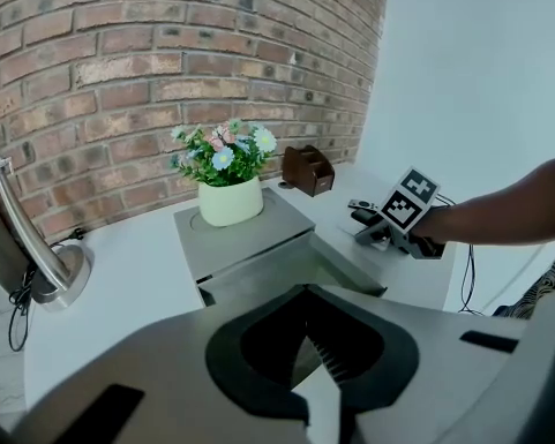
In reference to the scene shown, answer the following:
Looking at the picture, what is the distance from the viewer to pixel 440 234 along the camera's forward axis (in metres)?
0.21

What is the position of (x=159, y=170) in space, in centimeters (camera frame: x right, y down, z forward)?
(-29.7, -12.1, 39.0)

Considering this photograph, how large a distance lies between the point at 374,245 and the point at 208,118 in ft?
1.69

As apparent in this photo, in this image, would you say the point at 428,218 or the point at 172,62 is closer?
the point at 428,218

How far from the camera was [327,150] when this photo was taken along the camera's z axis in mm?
714

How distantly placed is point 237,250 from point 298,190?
1.104 ft

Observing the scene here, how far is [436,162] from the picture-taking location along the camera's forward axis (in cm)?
56.4

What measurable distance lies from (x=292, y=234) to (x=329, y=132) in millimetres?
559

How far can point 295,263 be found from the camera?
32.5 centimetres

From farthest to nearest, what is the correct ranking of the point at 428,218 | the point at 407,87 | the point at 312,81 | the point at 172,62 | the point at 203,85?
1. the point at 407,87
2. the point at 312,81
3. the point at 203,85
4. the point at 172,62
5. the point at 428,218

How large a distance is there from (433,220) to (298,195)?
0.38 metres

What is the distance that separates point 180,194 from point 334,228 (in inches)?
16.56

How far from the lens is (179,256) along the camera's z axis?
328mm

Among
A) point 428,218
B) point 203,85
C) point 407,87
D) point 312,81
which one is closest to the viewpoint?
point 428,218

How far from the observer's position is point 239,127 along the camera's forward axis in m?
0.33

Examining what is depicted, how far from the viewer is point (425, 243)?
0.25 meters

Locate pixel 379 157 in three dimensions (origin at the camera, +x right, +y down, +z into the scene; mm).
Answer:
(534, -339, 782)

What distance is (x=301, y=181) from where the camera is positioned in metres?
0.54

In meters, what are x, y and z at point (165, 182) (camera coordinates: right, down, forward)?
(-0.293, -0.095, 0.415)

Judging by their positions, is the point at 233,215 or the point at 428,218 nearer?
the point at 428,218

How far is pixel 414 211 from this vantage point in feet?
0.71

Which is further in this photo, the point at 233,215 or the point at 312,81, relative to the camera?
the point at 312,81

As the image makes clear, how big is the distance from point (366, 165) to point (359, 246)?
0.69 metres
